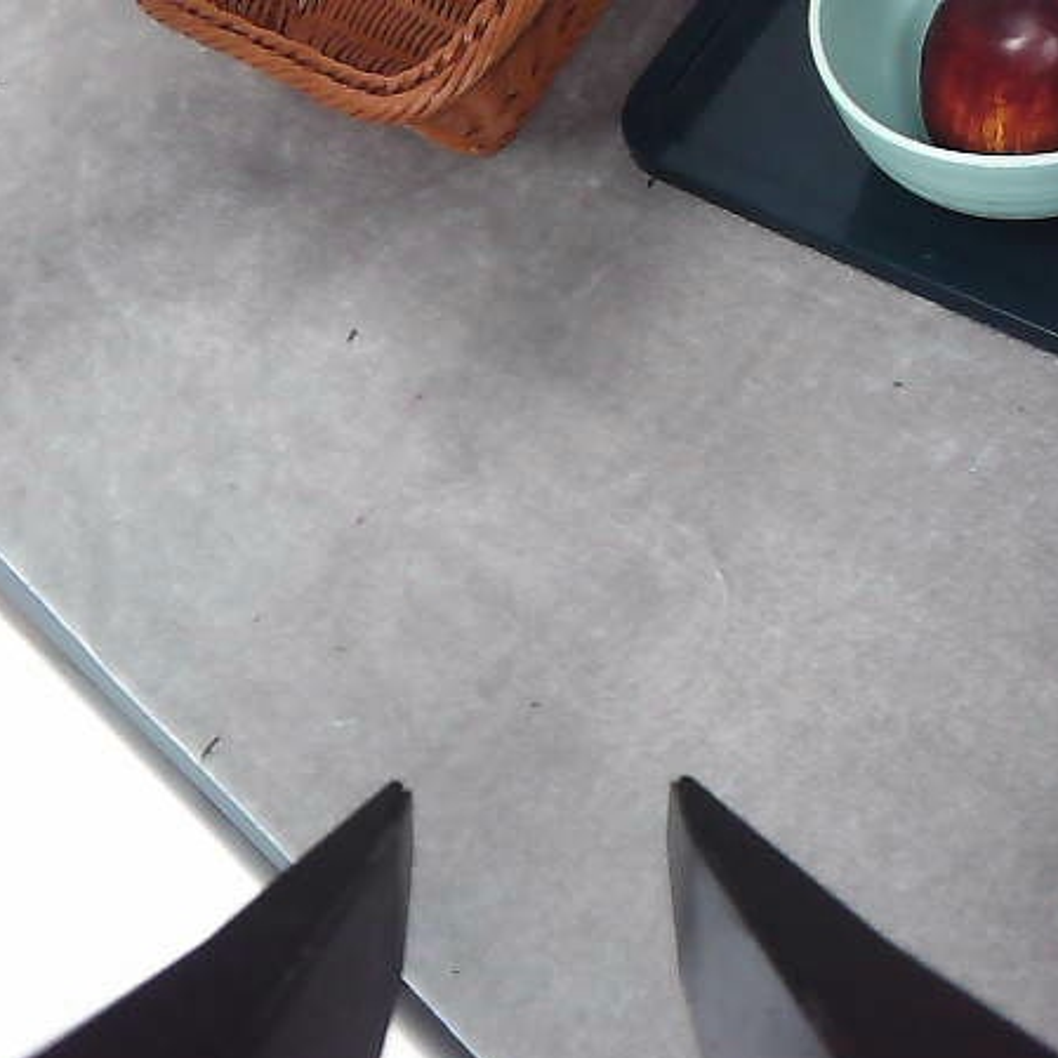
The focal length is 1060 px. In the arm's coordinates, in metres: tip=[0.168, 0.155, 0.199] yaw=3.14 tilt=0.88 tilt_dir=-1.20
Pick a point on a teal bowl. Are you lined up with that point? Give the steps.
Teal bowl: pixel (863, 41)
Where the gripper would land if it went straight down: (809, 945)
Error right in the picture ≈ 0.049 m
Error up in the picture ≈ 0.244 m
Picture right, in the arm's axes = (cos(yaw), sin(yaw)) = (cos(3.14), sin(3.14)) = (-1.000, 0.002)
Picture up, in the arm's axes = (-sin(yaw), cos(yaw)) = (-0.002, -1.000)
Move = error right * picture right + error up * picture up = 0.049 * (-1.000, 0.002) + 0.244 * (-0.002, -1.000) = (-0.049, -0.244) m
Target = tip + move = (0.168, 0.155) + (-0.049, -0.244) = (0.119, -0.089) m
Length of the move = sqrt((-0.049)^2 + (-0.244)^2) = 0.249 m
Lined up (within 0.02 m)? 0.249 >= 0.02, so no
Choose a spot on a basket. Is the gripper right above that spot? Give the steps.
Basket: pixel (460, 71)
Where the gripper would land if it went straight down: (809, 945)
Error right in the picture ≈ -0.068 m
Error up in the picture ≈ 0.254 m
Picture right, in the arm's axes = (cos(yaw), sin(yaw)) = (cos(3.14), sin(3.14)) = (-1.000, 0.002)
Picture up, in the arm's axes = (-sin(yaw), cos(yaw)) = (-0.002, -1.000)
Move = error right * picture right + error up * picture up = -0.068 * (-1.000, 0.002) + 0.254 * (-0.002, -1.000) = (0.067, -0.254) m
Target = tip + move = (0.168, 0.155) + (0.067, -0.254) = (0.235, -0.099) m
Length of the move = sqrt(0.067^2 + (-0.254)^2) = 0.263 m
Lined up (within 0.02 m)? 0.263 >= 0.02, so no
